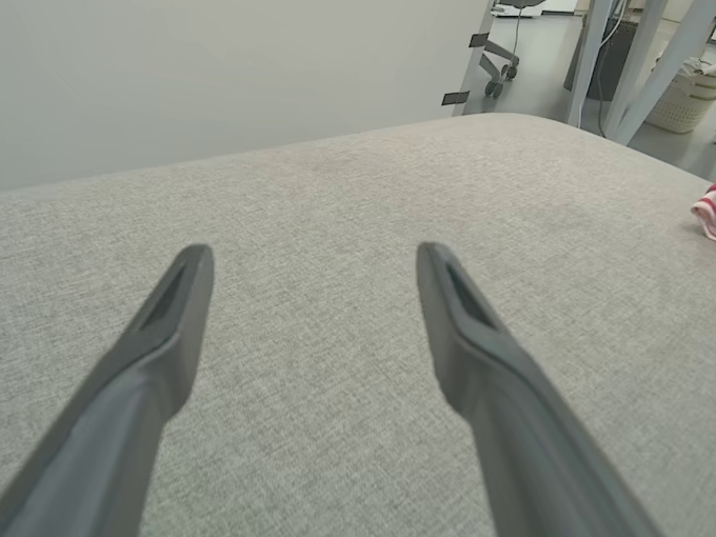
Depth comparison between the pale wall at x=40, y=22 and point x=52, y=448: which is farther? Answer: pale wall at x=40, y=22
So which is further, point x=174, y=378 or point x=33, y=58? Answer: point x=33, y=58
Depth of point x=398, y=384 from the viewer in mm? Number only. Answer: 194
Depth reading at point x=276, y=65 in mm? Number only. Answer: 578
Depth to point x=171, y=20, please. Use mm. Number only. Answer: 467
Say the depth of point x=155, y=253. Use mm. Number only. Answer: 226
